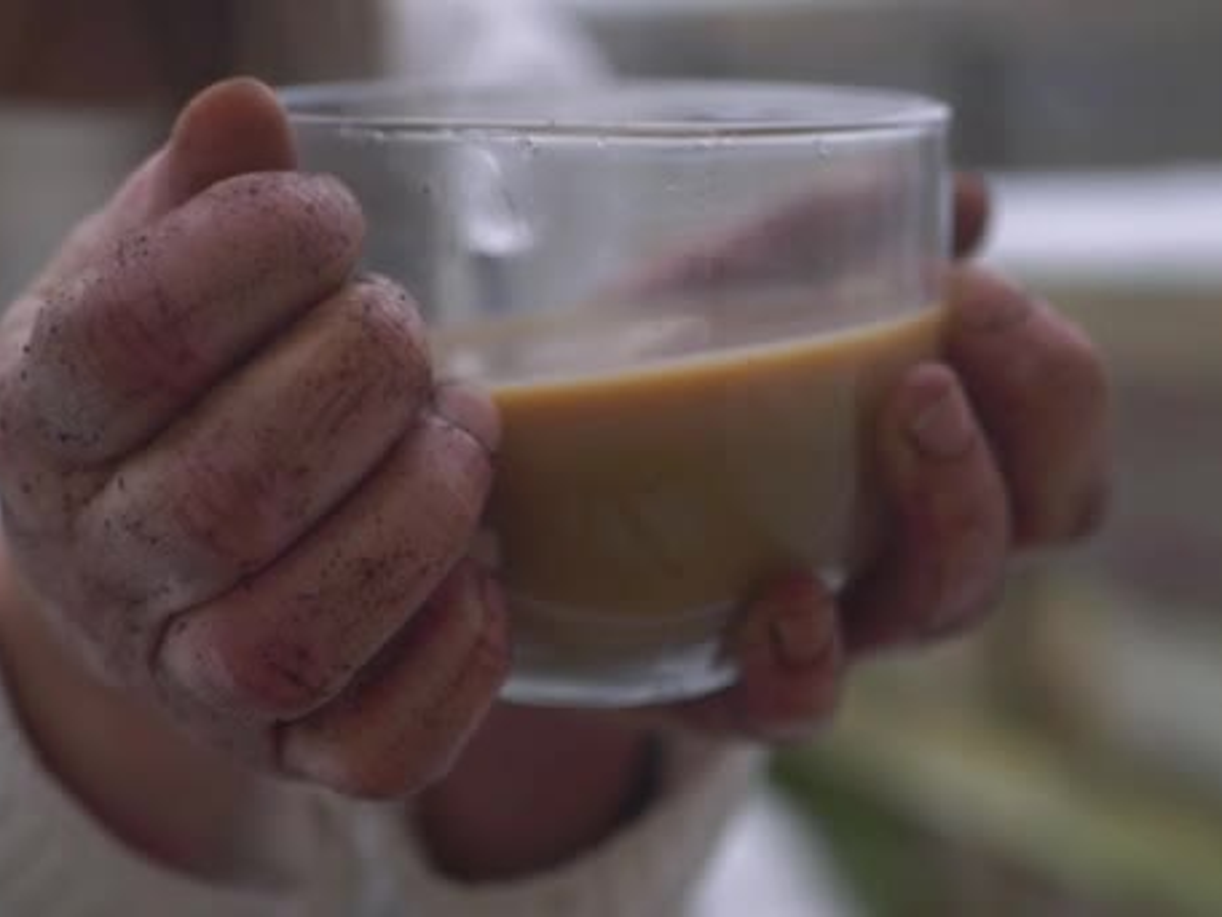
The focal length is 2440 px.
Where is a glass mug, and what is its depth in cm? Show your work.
Position in the image: (655, 339)
Opposite edges: (585, 87), (730, 682)
Size in the image = √((730 − 585)² + (682 − 87)²) = 612 px
Real size ≈ 9.0 cm
Distance from the camera = focal length × real size ÷ size in the image = 2440 × 9.0 ÷ 612 = 35.9 cm
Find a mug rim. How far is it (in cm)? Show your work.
Position in the image: (609, 111)
Opposite edges: (282, 105), (947, 111)
Size in the image = √((947 − 282)² + (111 − 105)²) = 665 px
Real size ≈ 10.9 cm
Distance from the camera = focal length × real size ÷ size in the image = 2440 × 10.9 ÷ 665 = 40.0 cm
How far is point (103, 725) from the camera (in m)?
0.41
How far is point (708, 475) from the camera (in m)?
0.35
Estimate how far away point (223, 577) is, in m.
0.32
